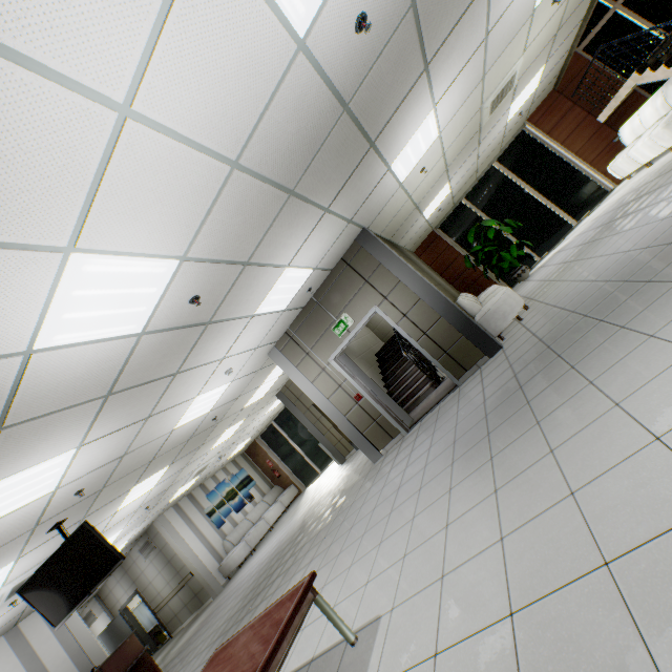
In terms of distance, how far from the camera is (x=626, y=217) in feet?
19.1

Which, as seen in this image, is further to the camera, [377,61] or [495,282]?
[495,282]

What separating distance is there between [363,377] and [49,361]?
5.38 metres

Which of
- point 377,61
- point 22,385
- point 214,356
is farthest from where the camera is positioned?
point 214,356

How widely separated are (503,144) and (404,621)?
12.1 meters

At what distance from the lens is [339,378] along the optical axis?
23.0 feet

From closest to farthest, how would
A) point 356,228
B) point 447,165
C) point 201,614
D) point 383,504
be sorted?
point 383,504
point 356,228
point 447,165
point 201,614

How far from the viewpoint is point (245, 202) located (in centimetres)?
330

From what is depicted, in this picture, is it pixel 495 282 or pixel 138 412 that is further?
pixel 495 282

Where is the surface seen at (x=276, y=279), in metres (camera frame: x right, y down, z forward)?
(-0.90, -0.85, 5.11)

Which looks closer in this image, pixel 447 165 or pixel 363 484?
pixel 363 484

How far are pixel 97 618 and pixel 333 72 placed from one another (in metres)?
20.7

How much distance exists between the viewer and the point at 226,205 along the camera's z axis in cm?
313

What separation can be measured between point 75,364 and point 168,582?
12.8 metres

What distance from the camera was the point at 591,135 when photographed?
32.0ft

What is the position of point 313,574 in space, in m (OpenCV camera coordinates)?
(-0.17, 1.81, 2.55)

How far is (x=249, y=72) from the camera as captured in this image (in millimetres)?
2354

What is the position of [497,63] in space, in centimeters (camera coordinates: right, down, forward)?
(263, -445, 548)

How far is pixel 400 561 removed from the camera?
112 inches

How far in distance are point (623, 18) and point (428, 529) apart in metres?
14.1

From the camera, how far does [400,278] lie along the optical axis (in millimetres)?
6219

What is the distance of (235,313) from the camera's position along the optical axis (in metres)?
4.89

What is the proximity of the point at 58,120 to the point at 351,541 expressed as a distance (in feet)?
15.8
